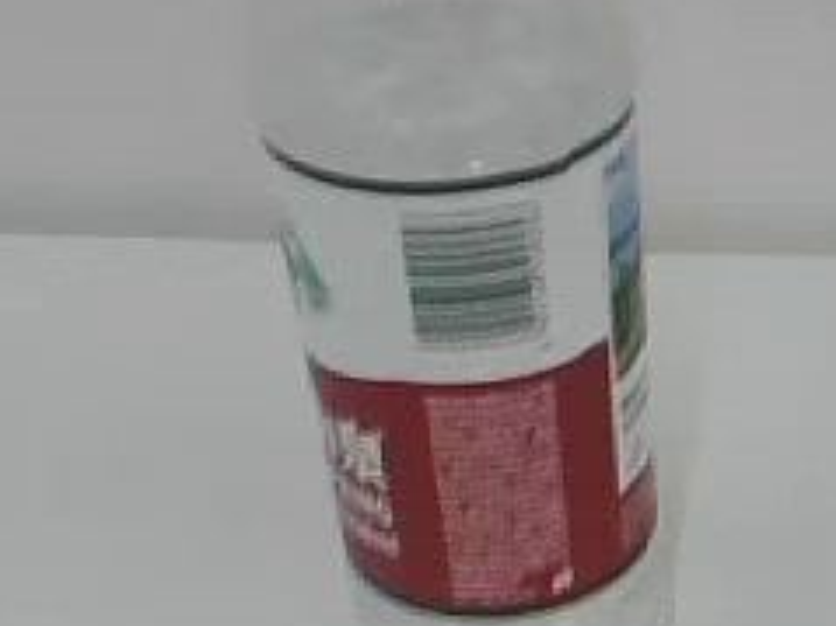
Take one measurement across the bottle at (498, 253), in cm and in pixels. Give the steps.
Actual span: about 5.9 cm
Edges: (288, 268), (637, 244)
Apparent span = sqrt((637 - 288)^2 + (268 - 244)^2) = 350 px
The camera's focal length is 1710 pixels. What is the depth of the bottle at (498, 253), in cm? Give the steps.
Distance from the camera = focal length * actual span / apparent span = 1710 * 5.9 / 350 = 28.8 cm
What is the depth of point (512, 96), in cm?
27.0
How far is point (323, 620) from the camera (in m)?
0.379
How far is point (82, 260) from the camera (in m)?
0.514
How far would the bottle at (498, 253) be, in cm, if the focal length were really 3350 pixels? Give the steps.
Distance from the camera = focal length * actual span / apparent span = 3350 * 5.9 / 350 = 56.5 cm
